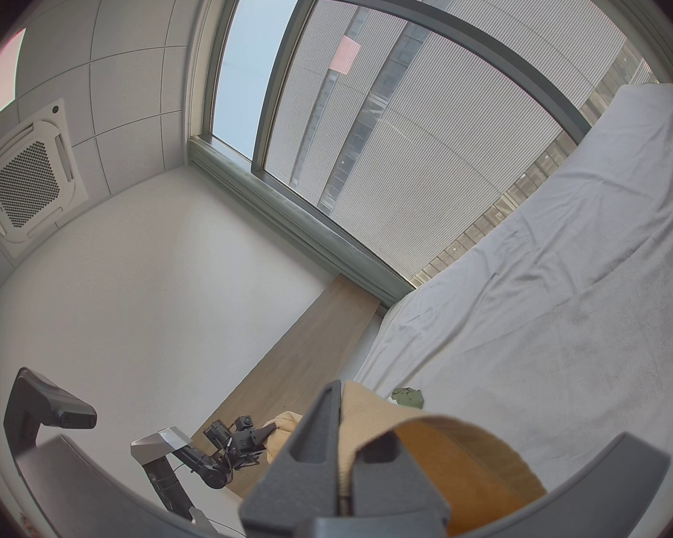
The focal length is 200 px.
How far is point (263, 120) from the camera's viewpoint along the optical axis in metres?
1.307

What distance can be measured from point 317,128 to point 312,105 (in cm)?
15.9

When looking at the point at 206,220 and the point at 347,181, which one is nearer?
the point at 347,181

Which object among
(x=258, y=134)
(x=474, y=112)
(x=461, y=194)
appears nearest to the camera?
(x=474, y=112)

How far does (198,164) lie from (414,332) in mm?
2418

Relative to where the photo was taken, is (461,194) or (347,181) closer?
(461,194)

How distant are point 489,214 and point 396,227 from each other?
0.586 meters

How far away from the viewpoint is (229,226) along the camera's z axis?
5.162 ft

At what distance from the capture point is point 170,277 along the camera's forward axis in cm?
116.8

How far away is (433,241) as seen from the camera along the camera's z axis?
1.237 m

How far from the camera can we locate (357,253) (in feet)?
4.688

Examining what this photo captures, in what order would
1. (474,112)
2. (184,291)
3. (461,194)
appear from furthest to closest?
(184,291) > (461,194) > (474,112)

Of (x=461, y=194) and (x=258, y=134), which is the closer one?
(x=461, y=194)

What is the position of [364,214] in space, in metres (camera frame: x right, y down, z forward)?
(0.197, -0.388, 1.418)

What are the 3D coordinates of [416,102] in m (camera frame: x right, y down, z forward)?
(0.418, -0.889, 0.860)

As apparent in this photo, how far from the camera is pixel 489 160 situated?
0.822 meters

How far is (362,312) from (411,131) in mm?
1196

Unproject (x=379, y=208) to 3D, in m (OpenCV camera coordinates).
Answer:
(0.287, -0.408, 1.331)

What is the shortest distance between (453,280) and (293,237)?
1.202 meters

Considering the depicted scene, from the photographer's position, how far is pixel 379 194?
1.280m

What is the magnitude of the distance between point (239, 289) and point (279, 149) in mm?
1128

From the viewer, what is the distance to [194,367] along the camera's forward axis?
91.7 centimetres

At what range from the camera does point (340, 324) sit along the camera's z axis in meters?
1.332
